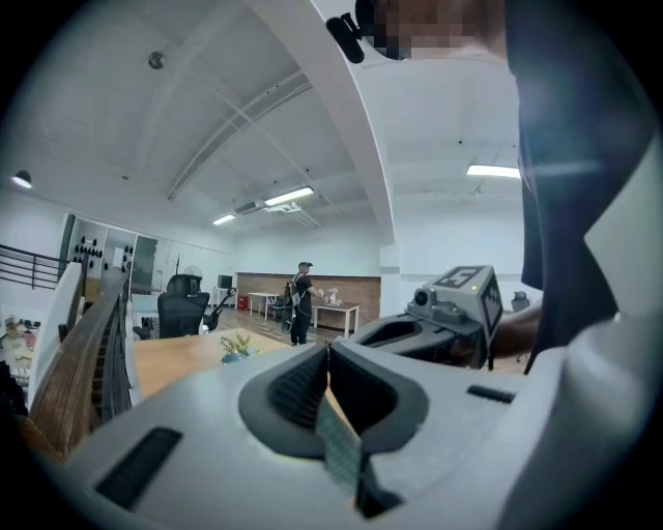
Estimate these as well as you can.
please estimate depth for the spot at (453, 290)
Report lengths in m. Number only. 0.141
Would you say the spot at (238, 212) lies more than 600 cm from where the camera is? No
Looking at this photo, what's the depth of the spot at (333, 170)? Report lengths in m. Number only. 2.764
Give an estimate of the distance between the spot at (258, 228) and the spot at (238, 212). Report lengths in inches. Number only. 70.4
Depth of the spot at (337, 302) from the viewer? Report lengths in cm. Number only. 348.8
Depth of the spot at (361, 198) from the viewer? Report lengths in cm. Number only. 359.6
